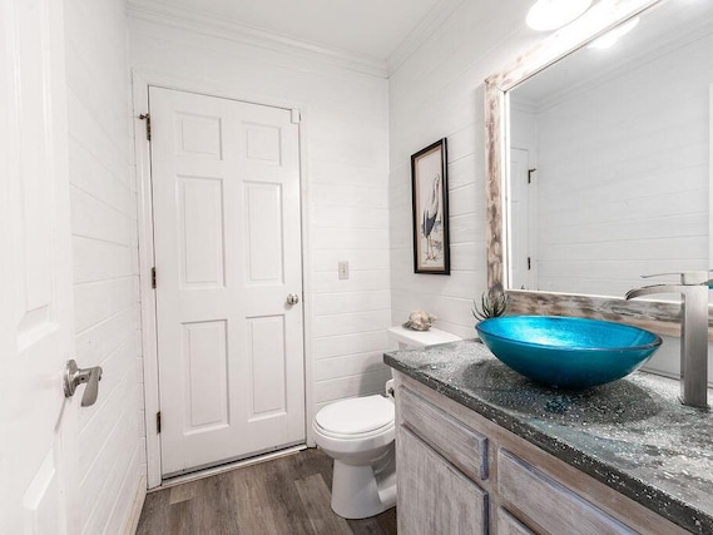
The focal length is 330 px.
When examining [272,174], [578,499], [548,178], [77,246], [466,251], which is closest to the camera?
[578,499]

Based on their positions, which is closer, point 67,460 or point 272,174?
point 67,460

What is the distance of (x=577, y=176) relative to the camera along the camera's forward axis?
1.20m

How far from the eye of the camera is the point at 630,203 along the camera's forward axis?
3.45ft

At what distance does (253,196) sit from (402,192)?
0.94 m

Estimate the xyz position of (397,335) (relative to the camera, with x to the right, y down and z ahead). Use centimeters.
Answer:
(23, 38, 186)

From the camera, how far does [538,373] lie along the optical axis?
0.82m

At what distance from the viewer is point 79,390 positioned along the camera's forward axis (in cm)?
93

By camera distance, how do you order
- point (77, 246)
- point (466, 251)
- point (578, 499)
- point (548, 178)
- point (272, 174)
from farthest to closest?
point (272, 174) > point (466, 251) > point (548, 178) > point (77, 246) > point (578, 499)

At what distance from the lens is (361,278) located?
226 cm

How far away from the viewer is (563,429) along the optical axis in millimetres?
648

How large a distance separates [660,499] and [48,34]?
124 cm

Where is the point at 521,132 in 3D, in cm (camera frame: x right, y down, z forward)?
(68, -56, 137)

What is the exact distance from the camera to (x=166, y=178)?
1775mm

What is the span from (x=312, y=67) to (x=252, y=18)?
0.41 m

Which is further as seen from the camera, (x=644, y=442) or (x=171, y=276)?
(x=171, y=276)

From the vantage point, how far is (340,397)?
7.19 feet

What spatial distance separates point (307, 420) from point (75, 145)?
5.90 ft

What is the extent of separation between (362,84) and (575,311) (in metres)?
1.90

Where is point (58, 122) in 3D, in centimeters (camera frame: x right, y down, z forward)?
(-57, -28, 64)

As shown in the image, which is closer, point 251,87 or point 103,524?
point 103,524

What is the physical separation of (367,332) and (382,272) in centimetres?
43

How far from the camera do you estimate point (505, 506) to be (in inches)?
29.2
